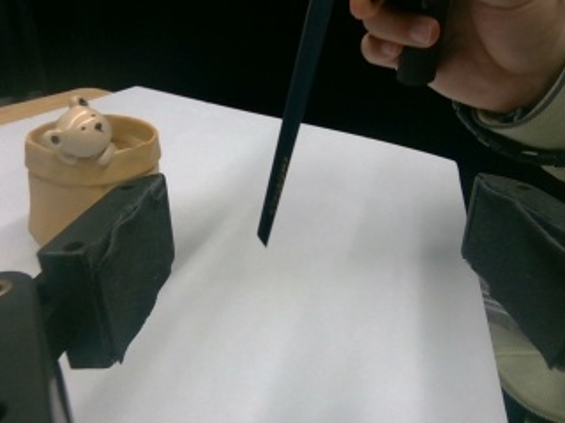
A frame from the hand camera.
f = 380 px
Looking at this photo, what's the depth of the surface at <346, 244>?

31.3 centimeters

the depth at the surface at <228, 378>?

19.7 centimeters

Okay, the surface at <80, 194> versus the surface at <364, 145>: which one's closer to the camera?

the surface at <80, 194>

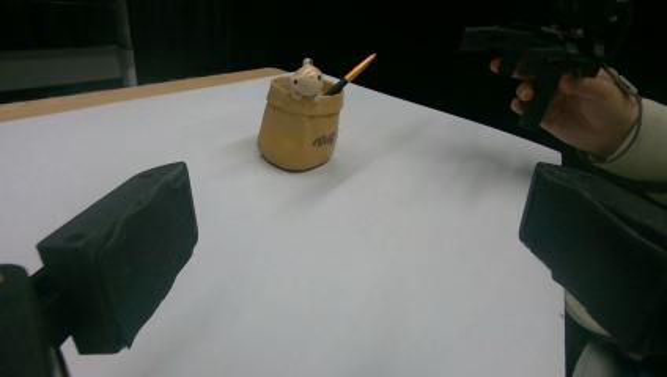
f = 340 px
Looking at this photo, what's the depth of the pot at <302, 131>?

32.6 centimeters

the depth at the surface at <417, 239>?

28.9 centimeters

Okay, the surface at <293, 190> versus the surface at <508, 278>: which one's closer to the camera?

the surface at <508, 278>

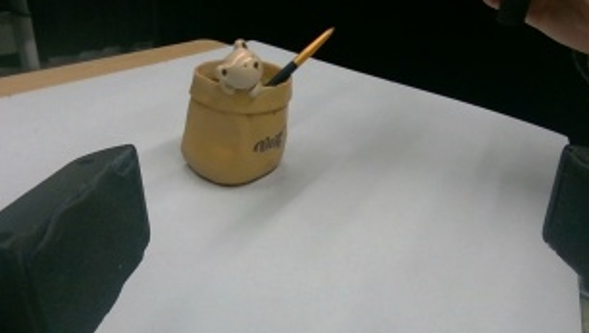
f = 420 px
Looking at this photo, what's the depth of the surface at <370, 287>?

25.3 centimeters

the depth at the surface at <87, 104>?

41.7 centimeters

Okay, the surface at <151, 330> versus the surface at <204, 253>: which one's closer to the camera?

the surface at <151, 330>

